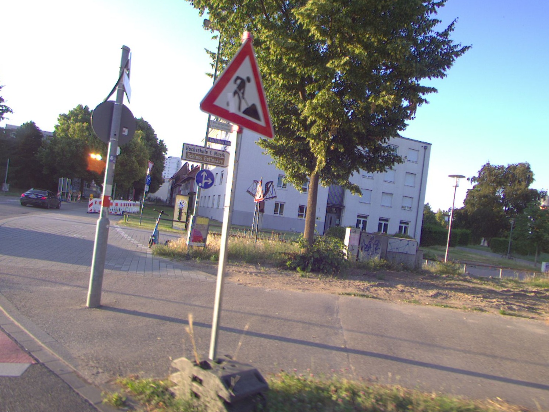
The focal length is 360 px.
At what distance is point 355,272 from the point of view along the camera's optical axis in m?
12.1

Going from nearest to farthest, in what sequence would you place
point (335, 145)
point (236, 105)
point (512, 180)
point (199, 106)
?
point (199, 106) < point (236, 105) < point (335, 145) < point (512, 180)

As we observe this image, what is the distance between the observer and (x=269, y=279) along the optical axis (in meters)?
8.92

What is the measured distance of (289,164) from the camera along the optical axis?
1161 centimetres

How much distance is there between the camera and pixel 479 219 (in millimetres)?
66168

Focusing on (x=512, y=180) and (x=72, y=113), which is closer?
(x=512, y=180)

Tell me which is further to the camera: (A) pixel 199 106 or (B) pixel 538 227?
(B) pixel 538 227

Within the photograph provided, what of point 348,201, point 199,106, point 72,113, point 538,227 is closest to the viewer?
point 199,106

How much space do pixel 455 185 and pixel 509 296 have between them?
8.30 metres

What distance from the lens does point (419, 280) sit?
12288mm

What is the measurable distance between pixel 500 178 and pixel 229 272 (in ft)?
266

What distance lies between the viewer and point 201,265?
9714 mm

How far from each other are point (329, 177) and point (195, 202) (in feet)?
175

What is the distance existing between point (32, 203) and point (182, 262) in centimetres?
2270

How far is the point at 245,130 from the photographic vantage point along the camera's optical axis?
9.96 ft

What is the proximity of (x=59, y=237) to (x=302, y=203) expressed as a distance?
92.4 feet

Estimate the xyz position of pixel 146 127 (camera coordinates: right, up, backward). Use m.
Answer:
(-25.73, 15.03, -73.04)

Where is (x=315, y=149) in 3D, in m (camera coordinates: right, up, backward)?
(1.09, 1.44, -9.66)

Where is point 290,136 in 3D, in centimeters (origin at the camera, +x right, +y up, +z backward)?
(51, 211, -1150)

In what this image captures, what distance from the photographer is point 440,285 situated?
1146 cm

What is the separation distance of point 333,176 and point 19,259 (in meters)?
8.39

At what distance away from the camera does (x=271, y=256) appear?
36.3 feet

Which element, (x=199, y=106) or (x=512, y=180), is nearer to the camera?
(x=199, y=106)
